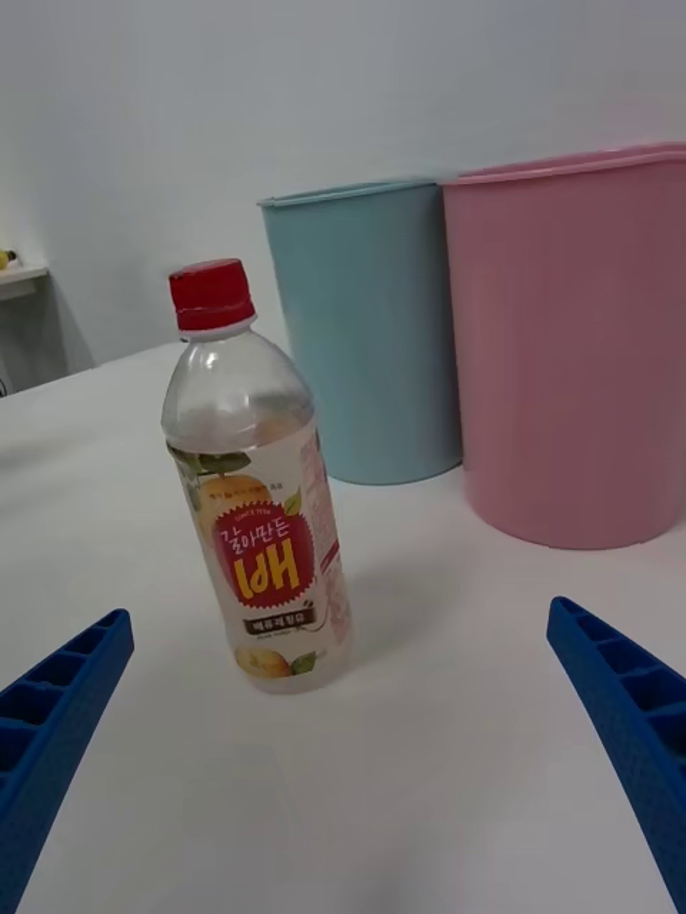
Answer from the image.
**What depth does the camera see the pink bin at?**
0.29 meters

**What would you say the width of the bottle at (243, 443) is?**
0.06 meters

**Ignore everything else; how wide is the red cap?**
0.03 meters

